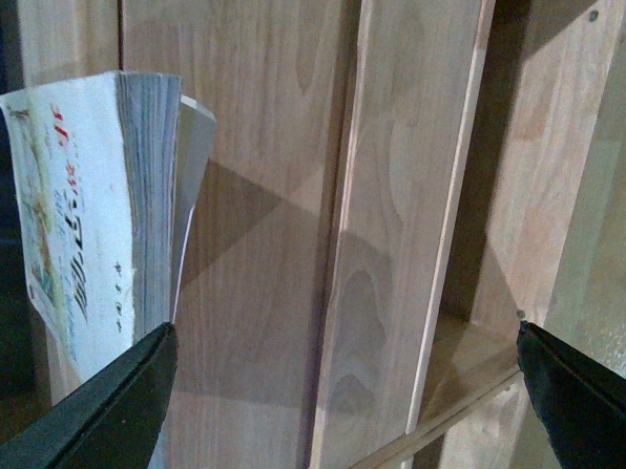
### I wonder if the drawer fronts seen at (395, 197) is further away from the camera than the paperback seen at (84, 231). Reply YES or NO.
YES

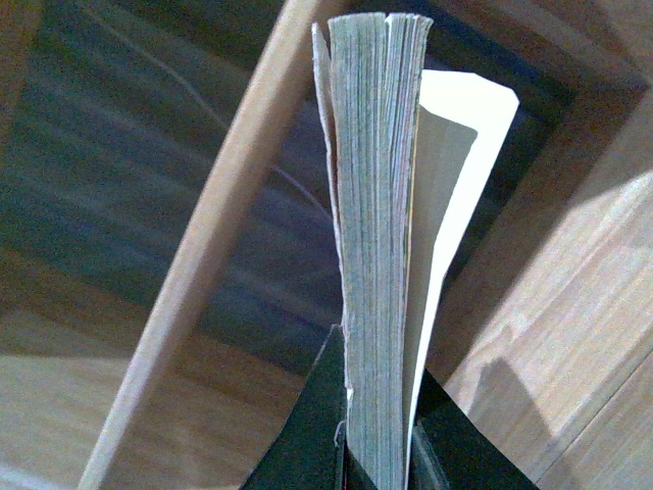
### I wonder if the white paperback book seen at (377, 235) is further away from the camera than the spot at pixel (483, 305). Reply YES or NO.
NO

